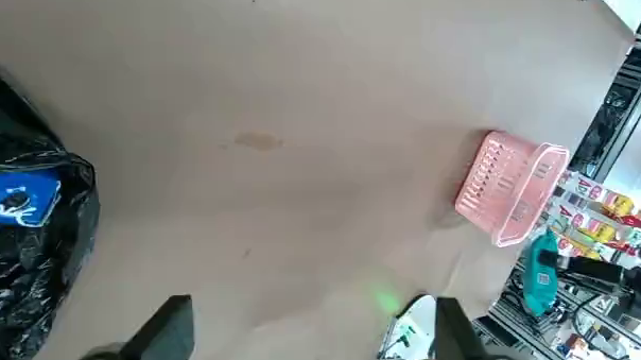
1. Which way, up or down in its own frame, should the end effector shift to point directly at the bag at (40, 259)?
down
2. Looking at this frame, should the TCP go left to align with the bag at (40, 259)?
yep
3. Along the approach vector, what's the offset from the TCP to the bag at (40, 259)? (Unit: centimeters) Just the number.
28.4
